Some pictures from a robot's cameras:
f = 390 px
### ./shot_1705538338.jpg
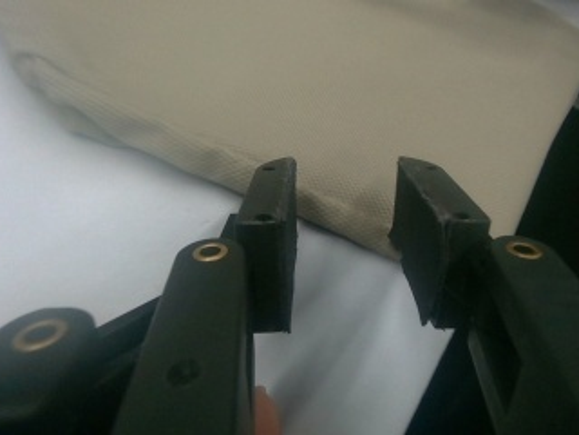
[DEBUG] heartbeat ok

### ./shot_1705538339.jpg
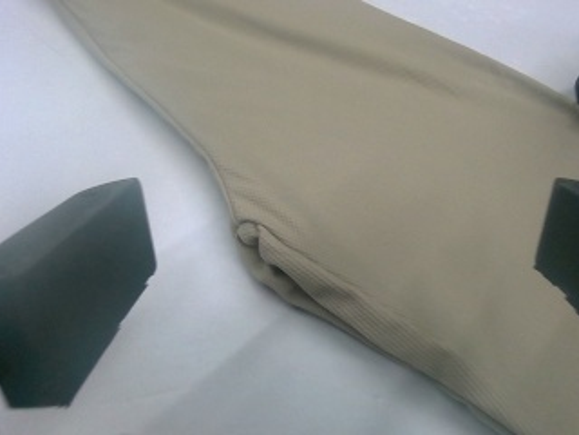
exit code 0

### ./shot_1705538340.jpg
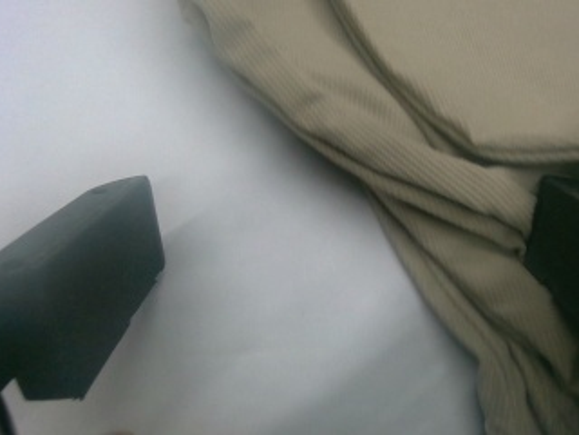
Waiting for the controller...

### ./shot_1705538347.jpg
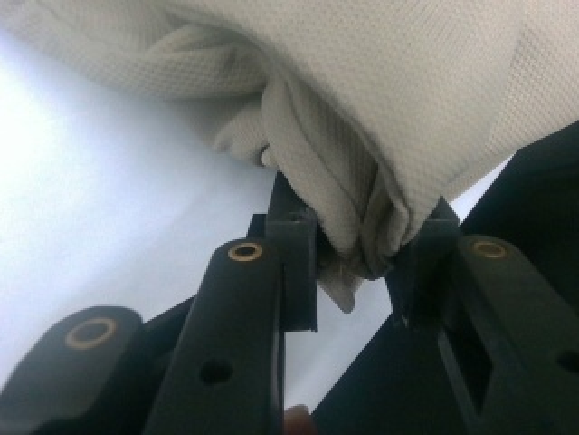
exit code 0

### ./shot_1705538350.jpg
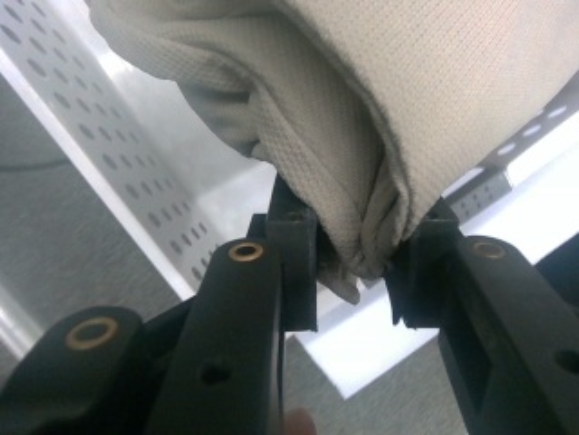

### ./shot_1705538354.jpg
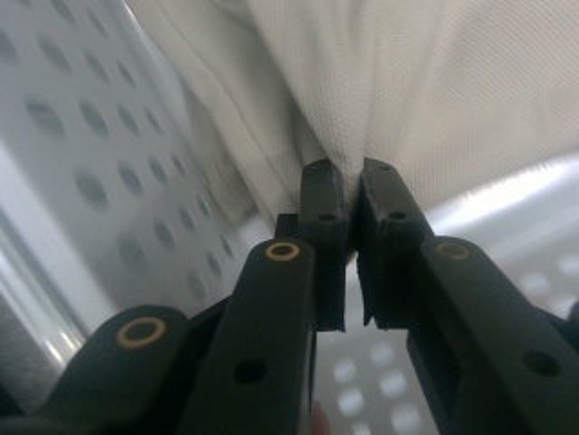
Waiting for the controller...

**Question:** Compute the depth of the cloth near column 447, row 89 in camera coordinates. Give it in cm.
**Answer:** about 11.4 cm

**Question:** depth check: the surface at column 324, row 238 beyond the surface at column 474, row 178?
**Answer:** no

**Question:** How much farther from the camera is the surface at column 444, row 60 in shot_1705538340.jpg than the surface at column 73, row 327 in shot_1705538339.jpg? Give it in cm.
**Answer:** 4.9 cm

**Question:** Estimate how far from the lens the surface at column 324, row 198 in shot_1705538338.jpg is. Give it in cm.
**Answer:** about 11.2 cm

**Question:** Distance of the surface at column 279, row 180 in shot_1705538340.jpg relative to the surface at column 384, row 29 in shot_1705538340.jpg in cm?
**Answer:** about 5.7 cm

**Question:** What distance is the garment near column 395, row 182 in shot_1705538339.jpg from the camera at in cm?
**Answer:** about 15.8 cm

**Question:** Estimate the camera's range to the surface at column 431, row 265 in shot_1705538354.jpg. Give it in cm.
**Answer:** about 7.0 cm

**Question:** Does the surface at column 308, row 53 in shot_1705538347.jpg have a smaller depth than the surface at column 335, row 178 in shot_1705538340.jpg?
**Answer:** yes

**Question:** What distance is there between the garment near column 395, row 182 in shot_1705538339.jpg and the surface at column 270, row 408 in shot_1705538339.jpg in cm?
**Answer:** about 9.6 cm

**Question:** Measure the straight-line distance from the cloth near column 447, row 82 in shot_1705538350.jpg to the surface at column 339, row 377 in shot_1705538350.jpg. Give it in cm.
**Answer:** about 23.2 cm

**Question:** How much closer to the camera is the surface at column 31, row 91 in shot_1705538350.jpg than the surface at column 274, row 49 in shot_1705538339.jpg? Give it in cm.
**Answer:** 4.8 cm

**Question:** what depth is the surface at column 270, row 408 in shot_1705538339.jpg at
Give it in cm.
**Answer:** about 11.2 cm

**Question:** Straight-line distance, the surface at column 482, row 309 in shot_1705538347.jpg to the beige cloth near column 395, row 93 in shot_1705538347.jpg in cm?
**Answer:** about 4.3 cm

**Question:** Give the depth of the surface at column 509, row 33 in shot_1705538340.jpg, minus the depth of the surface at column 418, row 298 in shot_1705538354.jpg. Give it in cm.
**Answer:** 5.2 cm

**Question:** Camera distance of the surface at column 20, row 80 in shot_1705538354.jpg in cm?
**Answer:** about 7.9 cm

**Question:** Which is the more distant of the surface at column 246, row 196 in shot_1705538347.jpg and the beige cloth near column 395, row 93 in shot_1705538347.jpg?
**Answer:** the surface at column 246, row 196 in shot_1705538347.jpg

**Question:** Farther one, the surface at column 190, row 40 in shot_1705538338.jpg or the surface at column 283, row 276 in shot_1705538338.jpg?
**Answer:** the surface at column 190, row 40 in shot_1705538338.jpg

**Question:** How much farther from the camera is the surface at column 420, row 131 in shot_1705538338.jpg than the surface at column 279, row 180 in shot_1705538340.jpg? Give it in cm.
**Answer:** 2.6 cm

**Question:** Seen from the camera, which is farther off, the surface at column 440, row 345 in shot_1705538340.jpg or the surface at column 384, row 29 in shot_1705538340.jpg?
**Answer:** the surface at column 384, row 29 in shot_1705538340.jpg

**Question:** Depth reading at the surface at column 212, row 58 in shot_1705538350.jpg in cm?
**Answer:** about 8.8 cm

